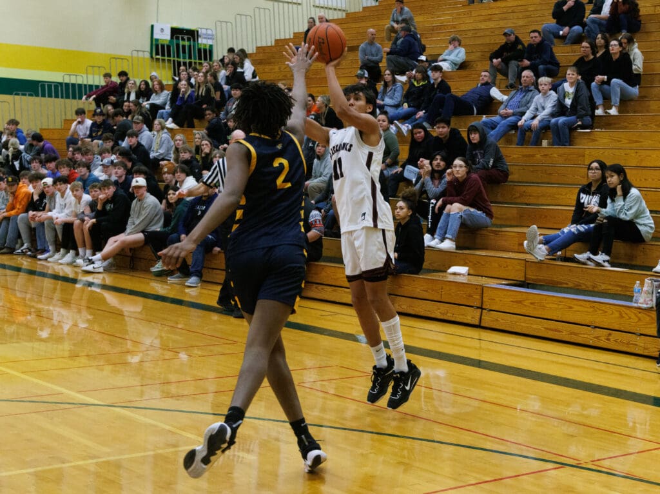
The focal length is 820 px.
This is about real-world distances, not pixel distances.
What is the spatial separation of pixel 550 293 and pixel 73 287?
225 inches

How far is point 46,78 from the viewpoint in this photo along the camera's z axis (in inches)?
742

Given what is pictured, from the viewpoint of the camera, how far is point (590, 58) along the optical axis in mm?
11016

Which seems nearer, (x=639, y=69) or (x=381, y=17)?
(x=639, y=69)

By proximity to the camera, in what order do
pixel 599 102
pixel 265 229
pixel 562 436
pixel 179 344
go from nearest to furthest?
1. pixel 265 229
2. pixel 562 436
3. pixel 179 344
4. pixel 599 102

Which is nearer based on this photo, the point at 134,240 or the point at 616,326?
the point at 616,326

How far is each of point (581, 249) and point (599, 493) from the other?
5.05 m

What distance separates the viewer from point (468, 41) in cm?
1491

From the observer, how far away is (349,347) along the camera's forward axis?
22.1 ft

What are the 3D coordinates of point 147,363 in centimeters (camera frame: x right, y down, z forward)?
(-134, 85, 599)

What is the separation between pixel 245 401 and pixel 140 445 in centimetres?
102

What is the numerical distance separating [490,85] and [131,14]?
36.2 feet

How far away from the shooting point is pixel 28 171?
14.0m

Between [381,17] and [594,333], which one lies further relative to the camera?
[381,17]

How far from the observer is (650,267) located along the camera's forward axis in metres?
7.85

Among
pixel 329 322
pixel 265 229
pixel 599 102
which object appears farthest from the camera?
pixel 599 102

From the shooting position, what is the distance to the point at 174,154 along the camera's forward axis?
12.7 metres

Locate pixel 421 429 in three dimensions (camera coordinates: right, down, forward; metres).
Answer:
(0.51, 1.01, 4.55)

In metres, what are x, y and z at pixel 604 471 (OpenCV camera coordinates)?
(1.31, 1.07, 3.90)

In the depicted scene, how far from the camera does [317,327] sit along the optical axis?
7.59 meters

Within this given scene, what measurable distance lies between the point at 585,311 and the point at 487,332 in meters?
0.95

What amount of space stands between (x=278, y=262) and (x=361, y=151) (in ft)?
5.37

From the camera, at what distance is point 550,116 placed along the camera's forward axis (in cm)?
1070
